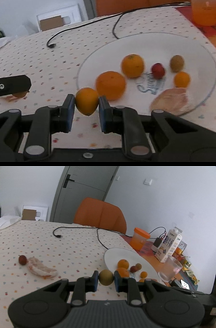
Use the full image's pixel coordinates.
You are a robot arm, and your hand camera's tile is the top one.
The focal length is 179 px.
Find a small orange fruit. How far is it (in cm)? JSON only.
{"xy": [87, 100], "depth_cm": 12.3}
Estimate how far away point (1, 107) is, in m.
0.300
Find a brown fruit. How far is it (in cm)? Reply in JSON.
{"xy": [176, 63], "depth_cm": 25.0}
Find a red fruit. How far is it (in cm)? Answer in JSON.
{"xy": [158, 70], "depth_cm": 24.9}
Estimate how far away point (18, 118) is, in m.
0.080
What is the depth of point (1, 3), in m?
1.732
